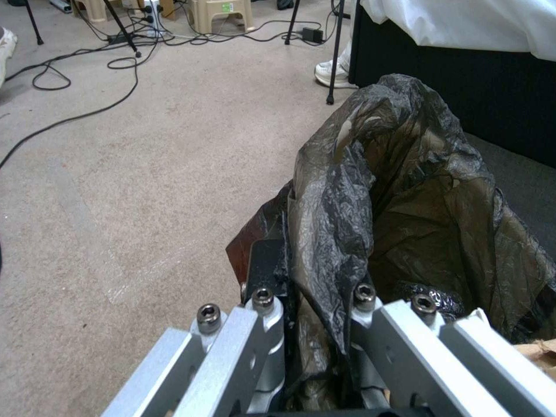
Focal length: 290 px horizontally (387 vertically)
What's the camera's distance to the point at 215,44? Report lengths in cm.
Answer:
About 160.6 cm.
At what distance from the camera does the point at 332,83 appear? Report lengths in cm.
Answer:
Roughly 121.0 cm.
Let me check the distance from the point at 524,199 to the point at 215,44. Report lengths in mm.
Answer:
About 1524 mm apart.
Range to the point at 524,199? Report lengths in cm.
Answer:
That's 49.3 cm.
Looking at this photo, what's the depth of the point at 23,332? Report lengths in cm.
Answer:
Close to 52.4 cm.
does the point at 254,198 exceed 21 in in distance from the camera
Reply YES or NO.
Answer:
YES
